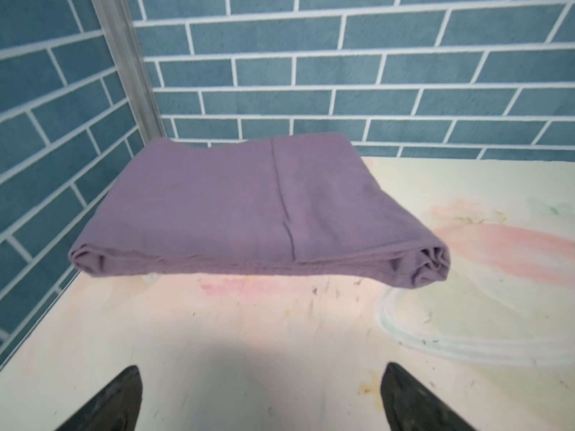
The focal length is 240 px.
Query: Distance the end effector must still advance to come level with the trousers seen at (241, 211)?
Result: 18.1 centimeters
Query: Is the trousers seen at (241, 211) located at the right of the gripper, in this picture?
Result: No
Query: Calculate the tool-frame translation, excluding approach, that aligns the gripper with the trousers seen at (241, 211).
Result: 2.4 centimeters left; 2.1 centimeters down
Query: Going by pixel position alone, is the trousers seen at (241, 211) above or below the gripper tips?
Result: Above
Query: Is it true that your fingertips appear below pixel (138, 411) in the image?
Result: No
